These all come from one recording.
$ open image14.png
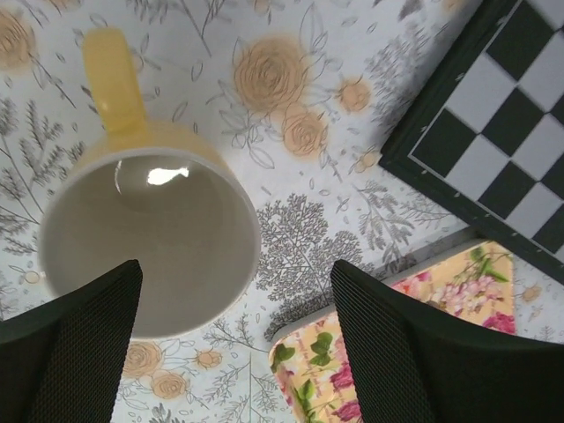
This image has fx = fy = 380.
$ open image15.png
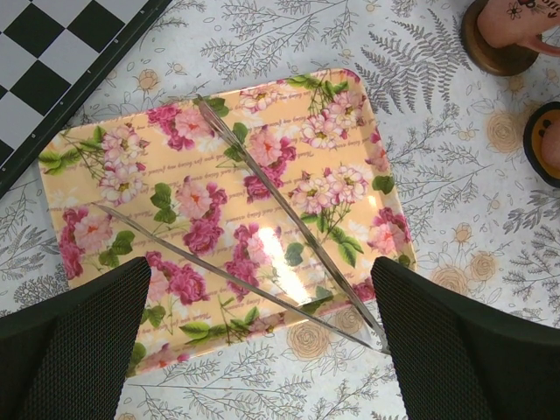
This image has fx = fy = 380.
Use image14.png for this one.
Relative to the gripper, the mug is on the left.
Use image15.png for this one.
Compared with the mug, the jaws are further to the left in the image.
